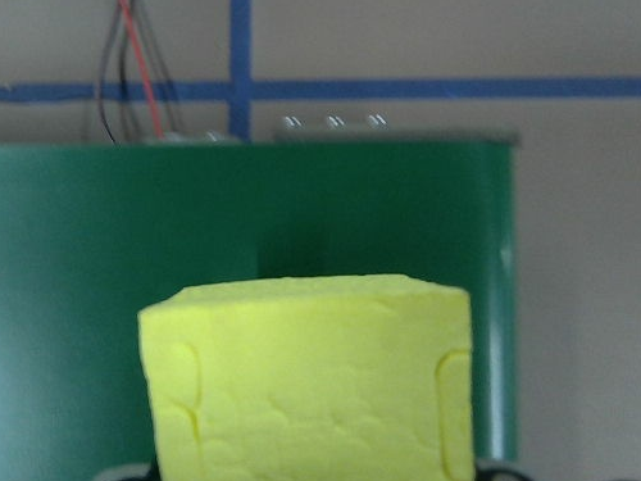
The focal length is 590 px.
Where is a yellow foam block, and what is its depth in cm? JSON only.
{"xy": [310, 396], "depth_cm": 11.0}
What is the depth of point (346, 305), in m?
0.110
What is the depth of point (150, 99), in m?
0.268
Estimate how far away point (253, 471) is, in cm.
11.1
